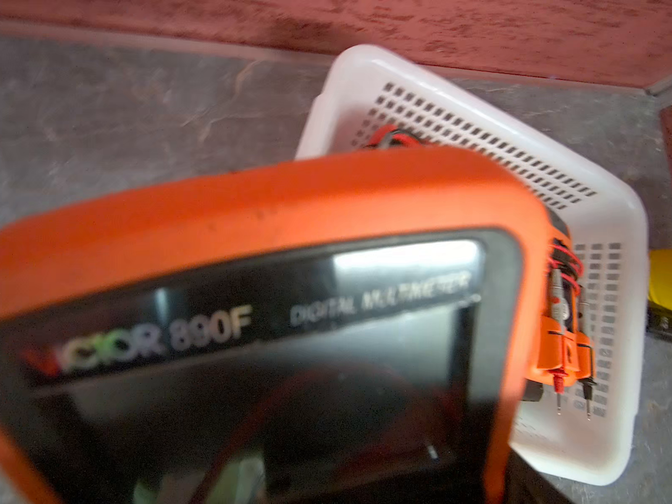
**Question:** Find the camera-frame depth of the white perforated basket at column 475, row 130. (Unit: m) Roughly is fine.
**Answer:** The depth is 0.28 m.

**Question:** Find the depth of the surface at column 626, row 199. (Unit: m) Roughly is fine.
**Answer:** The depth is 0.31 m.

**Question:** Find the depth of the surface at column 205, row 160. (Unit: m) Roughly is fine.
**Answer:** The depth is 0.28 m.

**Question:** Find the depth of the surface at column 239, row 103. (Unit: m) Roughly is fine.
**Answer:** The depth is 0.30 m.

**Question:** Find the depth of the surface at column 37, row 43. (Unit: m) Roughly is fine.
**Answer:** The depth is 0.24 m.

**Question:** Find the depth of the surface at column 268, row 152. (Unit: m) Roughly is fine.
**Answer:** The depth is 0.31 m.

